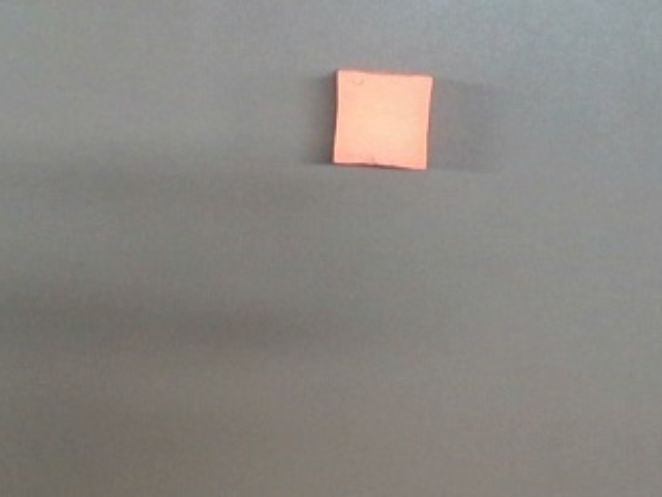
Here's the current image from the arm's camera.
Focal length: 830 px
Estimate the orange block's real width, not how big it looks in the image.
Approximately 5.9 cm.

